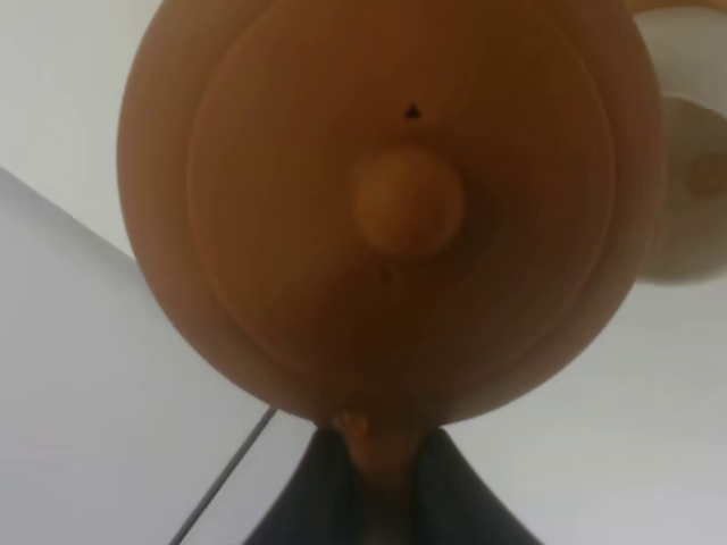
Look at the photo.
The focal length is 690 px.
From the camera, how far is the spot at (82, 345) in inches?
around 13.3 inches

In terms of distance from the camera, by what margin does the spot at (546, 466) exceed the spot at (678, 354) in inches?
around 3.1 inches

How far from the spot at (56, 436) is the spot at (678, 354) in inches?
around 10.9 inches

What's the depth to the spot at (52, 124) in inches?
around 11.8 inches

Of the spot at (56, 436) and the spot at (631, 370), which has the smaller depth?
the spot at (631, 370)

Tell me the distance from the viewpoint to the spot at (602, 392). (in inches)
around 11.1 inches

